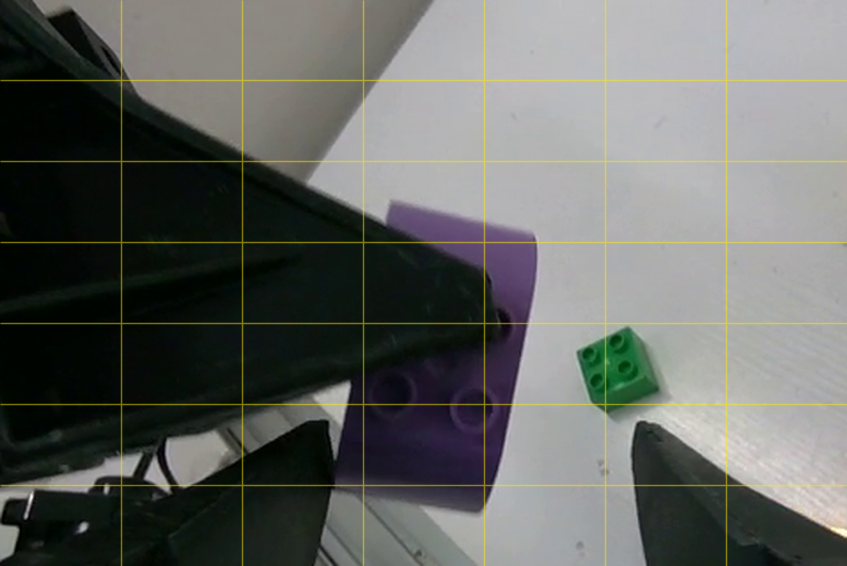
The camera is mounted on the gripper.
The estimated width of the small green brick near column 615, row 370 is 4 centimetres.
